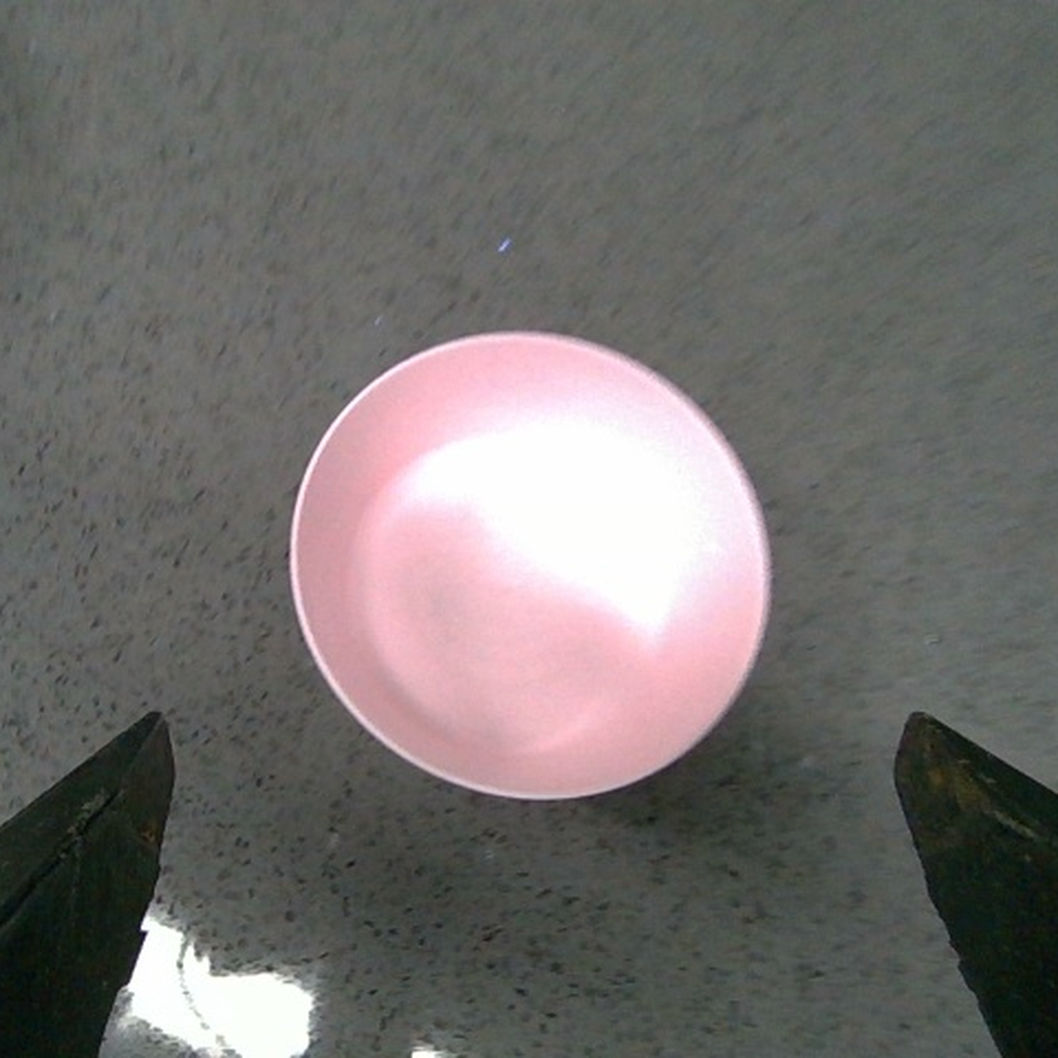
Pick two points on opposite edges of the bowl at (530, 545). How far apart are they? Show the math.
Physical span ~ 12.1 cm
Edges: (292, 566), (768, 566)
Span in pixels = 768 - 292 = 476 px
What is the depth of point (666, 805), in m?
0.246
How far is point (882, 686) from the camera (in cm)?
26.0
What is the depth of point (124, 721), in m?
0.239
